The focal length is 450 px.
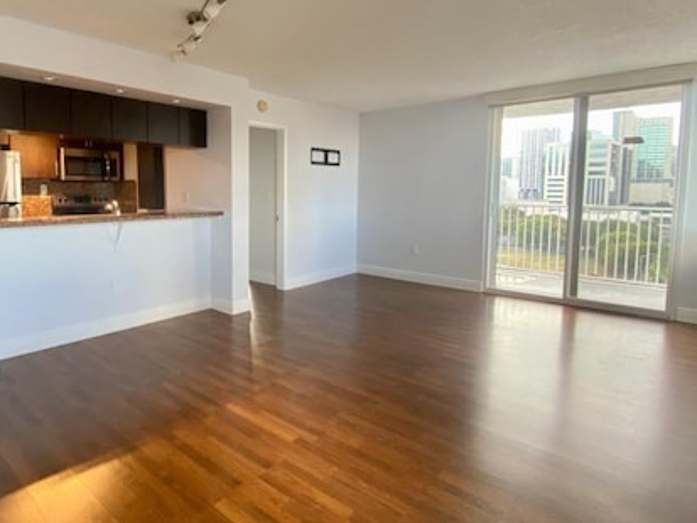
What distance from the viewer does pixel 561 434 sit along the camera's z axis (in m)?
2.73

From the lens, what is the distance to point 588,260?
5.53 m

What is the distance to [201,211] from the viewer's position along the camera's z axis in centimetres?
456

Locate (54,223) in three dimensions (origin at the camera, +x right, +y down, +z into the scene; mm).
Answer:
(-2386, -307, 3271)

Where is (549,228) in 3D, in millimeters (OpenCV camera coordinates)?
(2263, -425, 5722)

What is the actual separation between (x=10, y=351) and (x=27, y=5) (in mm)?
2509

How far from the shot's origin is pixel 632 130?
513 centimetres

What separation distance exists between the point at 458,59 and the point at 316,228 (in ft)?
9.62

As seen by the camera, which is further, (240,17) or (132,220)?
(132,220)

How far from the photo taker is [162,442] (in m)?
2.28

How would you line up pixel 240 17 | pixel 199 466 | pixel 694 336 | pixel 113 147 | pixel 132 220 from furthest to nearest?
pixel 113 147, pixel 694 336, pixel 132 220, pixel 240 17, pixel 199 466

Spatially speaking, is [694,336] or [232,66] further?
[694,336]

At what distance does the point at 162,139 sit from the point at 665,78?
4853 mm

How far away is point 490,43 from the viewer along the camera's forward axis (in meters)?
3.65

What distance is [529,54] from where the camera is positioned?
159 inches

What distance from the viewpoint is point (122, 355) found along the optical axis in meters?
3.33

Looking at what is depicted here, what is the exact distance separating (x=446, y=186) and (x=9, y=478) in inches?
217

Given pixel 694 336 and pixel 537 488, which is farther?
pixel 694 336

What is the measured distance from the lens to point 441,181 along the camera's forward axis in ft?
20.5

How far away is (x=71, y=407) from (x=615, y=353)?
4.04m

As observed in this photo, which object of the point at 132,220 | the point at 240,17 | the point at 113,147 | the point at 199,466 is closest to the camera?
the point at 199,466

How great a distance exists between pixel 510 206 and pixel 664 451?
3678mm

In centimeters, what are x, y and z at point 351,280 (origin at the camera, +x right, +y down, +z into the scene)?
(-1, 25, 653)
